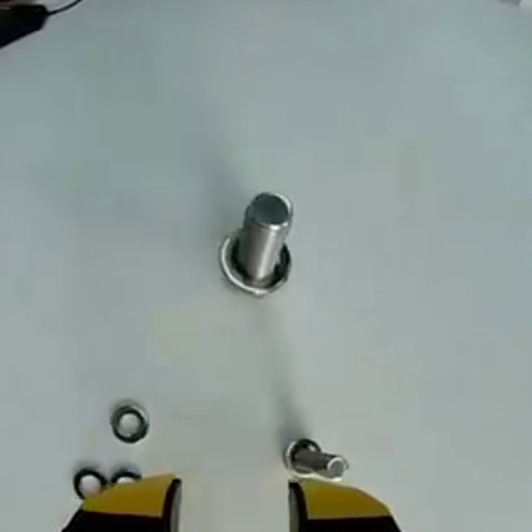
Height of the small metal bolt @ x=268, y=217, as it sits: 2.7 inches
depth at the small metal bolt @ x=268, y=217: 5.9 inches
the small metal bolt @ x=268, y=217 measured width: 0.7 inches
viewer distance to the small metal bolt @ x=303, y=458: 6.7 inches
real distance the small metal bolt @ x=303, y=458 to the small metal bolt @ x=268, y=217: 4.3 inches
